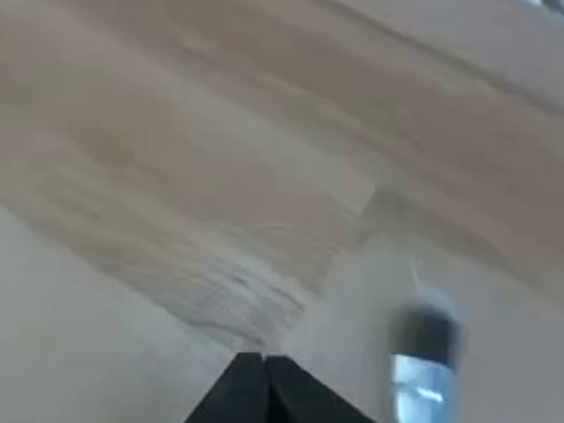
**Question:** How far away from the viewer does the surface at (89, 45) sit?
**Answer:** 12.5 cm

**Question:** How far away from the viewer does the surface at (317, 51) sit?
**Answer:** 13.1 cm

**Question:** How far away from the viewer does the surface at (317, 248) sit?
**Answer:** 11.4 cm

